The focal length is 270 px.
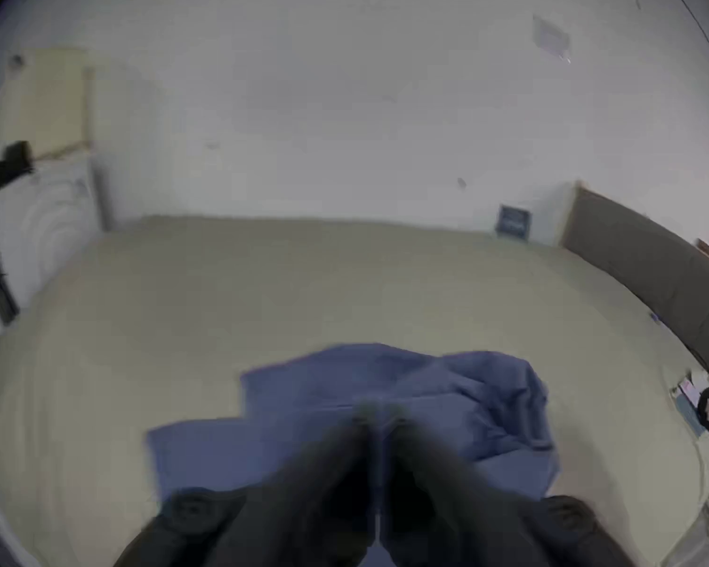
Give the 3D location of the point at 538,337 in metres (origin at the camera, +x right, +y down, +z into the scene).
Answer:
(0.361, 0.106, 0.435)

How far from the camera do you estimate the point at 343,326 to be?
436 mm

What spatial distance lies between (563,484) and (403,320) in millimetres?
365

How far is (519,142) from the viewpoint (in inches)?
33.65

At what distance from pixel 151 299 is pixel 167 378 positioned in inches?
9.03

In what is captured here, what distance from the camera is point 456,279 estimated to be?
61.5 cm

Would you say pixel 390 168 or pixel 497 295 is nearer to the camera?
pixel 497 295

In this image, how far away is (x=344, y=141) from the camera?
0.860m

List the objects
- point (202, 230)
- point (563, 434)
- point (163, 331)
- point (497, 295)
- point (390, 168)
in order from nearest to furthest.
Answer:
point (563, 434)
point (163, 331)
point (497, 295)
point (202, 230)
point (390, 168)

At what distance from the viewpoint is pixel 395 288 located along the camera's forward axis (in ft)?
1.813

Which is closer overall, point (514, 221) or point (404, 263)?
point (404, 263)

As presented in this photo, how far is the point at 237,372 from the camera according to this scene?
33.3cm

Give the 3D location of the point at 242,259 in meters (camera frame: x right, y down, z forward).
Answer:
(-0.275, -0.060, 0.619)

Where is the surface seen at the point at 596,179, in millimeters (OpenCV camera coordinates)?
(1210, -555, 910)

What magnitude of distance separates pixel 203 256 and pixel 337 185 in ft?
1.768

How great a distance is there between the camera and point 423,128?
841 mm

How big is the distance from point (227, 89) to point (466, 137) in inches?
35.18

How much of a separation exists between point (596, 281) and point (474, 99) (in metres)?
0.797

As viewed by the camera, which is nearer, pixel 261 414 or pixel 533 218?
pixel 261 414

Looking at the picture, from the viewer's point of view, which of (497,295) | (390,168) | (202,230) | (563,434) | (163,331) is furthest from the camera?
(390,168)

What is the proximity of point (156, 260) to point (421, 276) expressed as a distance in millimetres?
683

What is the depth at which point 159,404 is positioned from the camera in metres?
0.268

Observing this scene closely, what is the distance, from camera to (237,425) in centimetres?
24.6
